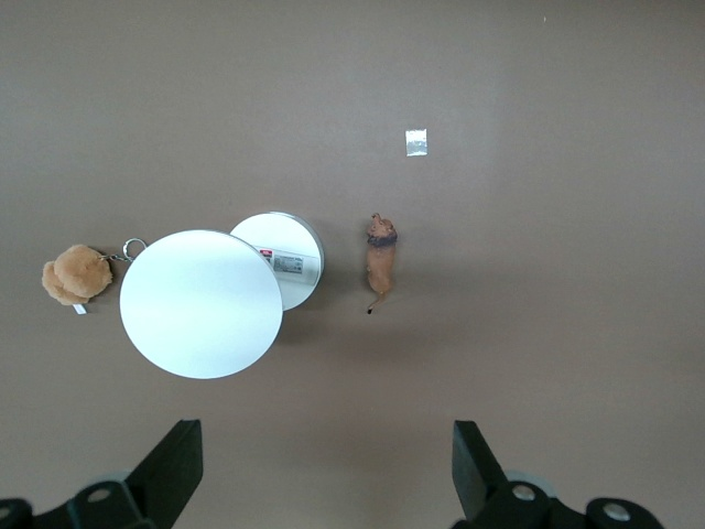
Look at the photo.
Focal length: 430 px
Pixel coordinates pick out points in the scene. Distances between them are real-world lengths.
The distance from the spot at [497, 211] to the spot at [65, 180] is 53.0 cm.
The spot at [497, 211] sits 51.7 cm from the camera.
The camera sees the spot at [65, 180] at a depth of 52.0 cm.
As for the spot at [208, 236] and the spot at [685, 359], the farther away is the spot at [685, 359].
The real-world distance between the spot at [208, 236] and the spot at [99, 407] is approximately 42.0 cm.
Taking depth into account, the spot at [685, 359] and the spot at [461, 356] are 29.0 cm apart.
